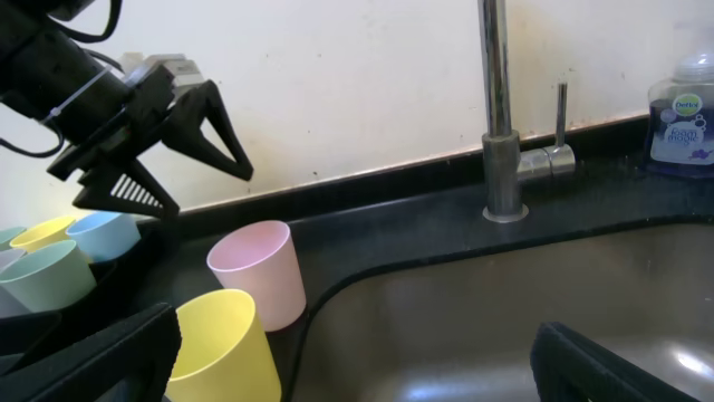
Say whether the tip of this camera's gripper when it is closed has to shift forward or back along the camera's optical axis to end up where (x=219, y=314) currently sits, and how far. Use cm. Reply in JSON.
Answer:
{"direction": "forward", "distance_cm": 17.2}

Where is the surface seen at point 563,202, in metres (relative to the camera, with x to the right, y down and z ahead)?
(0.233, -0.002, 0.406)

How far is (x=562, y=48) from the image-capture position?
0.42 m

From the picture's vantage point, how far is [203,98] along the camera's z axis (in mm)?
264

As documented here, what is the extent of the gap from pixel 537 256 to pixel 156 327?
0.36 meters

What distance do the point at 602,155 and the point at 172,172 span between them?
0.57 metres

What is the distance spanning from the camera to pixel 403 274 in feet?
1.24

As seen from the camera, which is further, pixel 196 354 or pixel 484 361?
pixel 484 361

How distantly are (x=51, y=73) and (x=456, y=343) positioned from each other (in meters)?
0.43

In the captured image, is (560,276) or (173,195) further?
(173,195)

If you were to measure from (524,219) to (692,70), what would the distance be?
22.1 centimetres

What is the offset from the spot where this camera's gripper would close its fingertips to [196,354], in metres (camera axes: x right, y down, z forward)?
(-0.115, 0.074, 0.165)

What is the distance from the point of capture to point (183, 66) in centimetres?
32.2

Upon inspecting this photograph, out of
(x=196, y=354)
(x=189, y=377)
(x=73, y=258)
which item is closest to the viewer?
(x=189, y=377)

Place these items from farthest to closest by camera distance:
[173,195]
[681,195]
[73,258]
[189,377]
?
[173,195] > [73,258] > [681,195] > [189,377]

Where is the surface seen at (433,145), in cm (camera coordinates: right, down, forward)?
(10.0, -7.6, 47.2)

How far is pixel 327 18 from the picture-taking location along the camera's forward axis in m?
0.41

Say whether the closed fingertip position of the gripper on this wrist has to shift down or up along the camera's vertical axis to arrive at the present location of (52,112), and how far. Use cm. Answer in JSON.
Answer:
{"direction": "up", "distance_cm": 9.1}

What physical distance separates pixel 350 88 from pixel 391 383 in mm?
354

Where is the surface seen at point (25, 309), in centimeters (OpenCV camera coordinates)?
(-36.5, 11.7, 40.1)

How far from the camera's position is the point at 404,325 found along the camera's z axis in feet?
1.33

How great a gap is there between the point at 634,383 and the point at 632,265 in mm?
376

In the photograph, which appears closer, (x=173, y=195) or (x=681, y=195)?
(x=681, y=195)

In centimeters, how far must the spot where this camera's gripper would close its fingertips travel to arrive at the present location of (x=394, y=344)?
34.1

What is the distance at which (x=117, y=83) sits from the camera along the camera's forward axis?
25.3cm

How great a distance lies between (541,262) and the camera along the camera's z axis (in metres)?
0.37

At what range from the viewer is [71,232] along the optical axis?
0.47 meters
